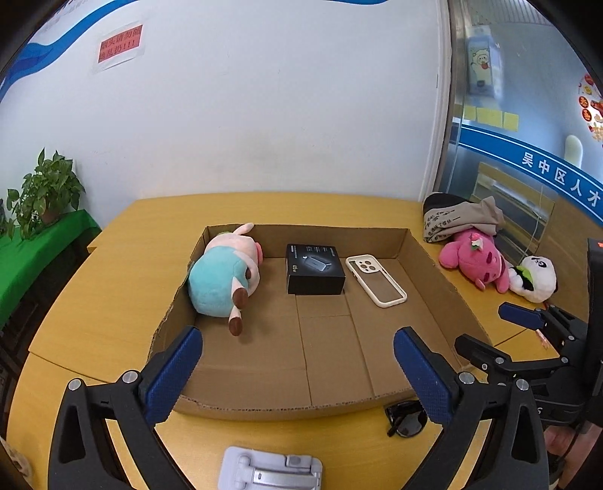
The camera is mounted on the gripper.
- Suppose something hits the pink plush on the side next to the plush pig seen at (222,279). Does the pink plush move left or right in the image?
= right
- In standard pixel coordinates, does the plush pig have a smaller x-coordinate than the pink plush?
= yes
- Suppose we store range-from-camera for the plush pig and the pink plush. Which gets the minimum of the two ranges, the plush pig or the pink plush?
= the plush pig
